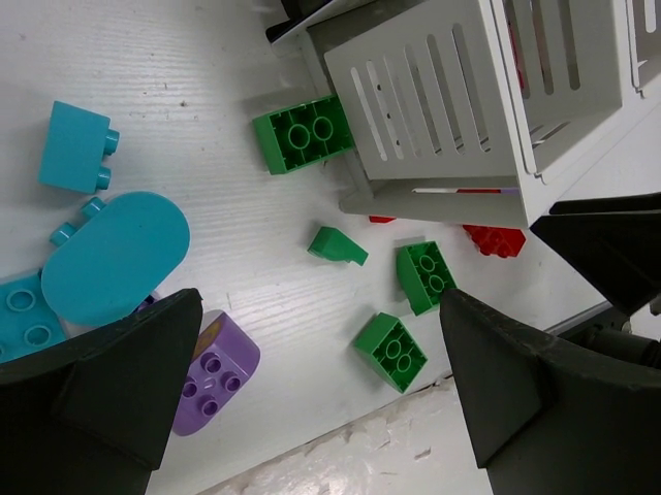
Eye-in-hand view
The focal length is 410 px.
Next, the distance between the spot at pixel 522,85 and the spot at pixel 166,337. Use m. 0.214 m
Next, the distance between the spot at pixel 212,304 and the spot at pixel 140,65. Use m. 0.125 m
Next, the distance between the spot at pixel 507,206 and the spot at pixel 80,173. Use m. 0.176 m
